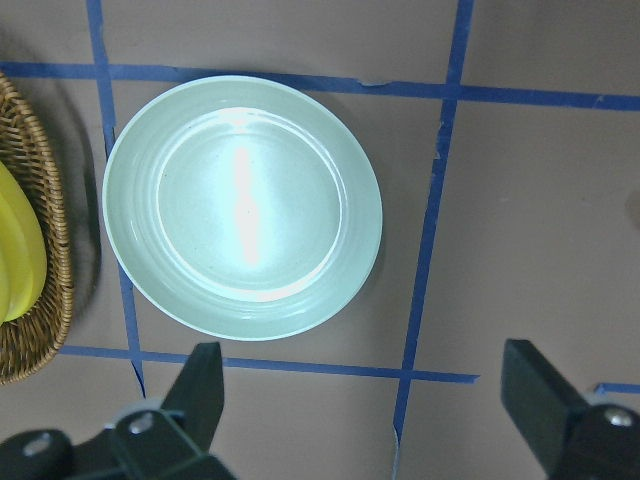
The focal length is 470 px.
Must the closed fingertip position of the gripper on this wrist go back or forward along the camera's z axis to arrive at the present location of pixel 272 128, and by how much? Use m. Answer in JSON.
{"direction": "forward", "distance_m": 0.162}

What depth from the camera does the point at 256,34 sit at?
1.002 feet

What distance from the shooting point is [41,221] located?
34.7 cm

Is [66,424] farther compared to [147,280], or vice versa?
[66,424]

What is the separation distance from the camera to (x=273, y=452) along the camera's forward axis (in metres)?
0.450

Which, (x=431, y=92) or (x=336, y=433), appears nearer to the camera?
(x=431, y=92)

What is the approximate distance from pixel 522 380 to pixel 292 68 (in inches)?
9.88

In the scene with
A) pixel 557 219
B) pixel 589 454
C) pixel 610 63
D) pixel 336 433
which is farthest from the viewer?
pixel 336 433

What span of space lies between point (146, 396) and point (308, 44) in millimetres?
336

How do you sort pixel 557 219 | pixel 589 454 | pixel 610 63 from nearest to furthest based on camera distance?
pixel 589 454 < pixel 610 63 < pixel 557 219

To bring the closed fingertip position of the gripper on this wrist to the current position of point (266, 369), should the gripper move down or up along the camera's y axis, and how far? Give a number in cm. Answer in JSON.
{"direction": "down", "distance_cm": 7.6}

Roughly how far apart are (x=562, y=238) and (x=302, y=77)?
0.740 feet

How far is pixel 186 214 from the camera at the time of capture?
0.349 metres

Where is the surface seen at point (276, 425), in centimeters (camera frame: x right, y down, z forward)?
(-4.8, 17.5, 43.6)

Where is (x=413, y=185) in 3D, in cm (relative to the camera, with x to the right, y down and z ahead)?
(6.2, -3.9, 34.1)

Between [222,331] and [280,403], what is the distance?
0.105m

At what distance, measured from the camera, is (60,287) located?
34.2 cm

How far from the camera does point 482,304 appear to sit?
0.378m

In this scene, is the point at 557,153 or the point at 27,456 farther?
the point at 557,153

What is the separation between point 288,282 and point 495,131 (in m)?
0.187

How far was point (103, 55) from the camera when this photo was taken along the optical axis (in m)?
0.314

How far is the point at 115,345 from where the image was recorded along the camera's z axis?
1.337 feet

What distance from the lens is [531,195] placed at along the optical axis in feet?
1.118

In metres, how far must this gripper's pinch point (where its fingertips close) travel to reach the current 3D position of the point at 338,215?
0.192

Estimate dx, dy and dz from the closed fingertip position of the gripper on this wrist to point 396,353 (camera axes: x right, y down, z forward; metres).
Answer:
(0.047, 0.059, 0.240)

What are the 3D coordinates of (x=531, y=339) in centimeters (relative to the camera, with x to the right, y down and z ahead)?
(16.9, 8.4, 38.9)

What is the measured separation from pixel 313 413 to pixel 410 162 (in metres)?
0.245
